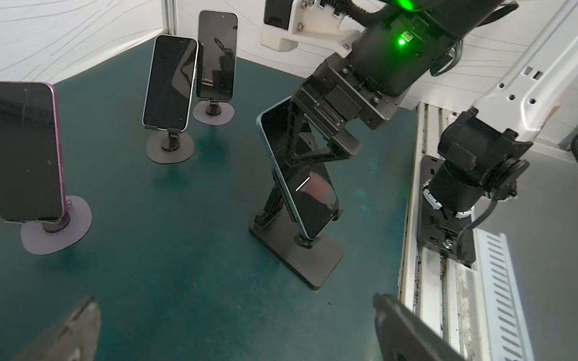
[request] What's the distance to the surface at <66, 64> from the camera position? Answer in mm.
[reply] 556 mm
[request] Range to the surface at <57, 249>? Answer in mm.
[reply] 324 mm
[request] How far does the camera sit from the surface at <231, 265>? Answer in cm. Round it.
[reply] 37 cm
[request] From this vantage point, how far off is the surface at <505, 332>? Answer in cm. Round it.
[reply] 40 cm
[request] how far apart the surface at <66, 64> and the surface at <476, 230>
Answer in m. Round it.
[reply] 0.83 m
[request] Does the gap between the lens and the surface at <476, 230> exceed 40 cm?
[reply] yes
